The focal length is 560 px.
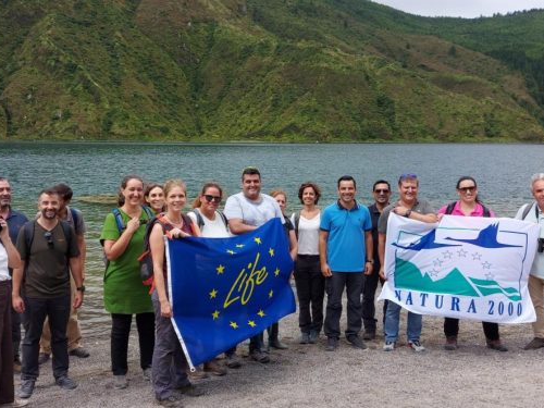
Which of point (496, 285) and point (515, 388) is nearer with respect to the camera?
point (515, 388)

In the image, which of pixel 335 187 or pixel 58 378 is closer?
pixel 58 378

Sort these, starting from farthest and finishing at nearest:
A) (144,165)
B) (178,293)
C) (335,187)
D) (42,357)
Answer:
(144,165)
(335,187)
(42,357)
(178,293)

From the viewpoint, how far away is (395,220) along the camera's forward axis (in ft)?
29.4

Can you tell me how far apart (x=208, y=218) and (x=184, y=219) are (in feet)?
1.44

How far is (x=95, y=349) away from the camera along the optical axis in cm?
967

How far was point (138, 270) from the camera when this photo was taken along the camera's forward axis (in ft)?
23.4

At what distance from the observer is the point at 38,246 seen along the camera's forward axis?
6.75 metres

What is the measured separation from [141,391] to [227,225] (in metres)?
2.45

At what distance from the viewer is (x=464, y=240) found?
9.02 meters

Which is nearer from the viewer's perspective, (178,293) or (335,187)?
(178,293)

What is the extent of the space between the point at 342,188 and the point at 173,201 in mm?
3093

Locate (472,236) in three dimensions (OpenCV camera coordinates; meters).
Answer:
(3.12, 0.51, 9.01)

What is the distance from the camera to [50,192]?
264 inches

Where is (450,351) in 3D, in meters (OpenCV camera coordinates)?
(2.82, 2.34, 9.12)

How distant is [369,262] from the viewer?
30.0ft

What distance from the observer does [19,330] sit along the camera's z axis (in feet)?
26.5

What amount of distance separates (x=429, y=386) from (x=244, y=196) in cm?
356

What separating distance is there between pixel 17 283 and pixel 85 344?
146 inches

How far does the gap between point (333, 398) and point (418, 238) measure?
10.3ft

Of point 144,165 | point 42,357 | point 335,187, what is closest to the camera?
point 42,357

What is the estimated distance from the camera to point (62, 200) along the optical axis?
6879 mm

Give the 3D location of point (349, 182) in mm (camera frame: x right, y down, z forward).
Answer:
(1186, -333, 8739)
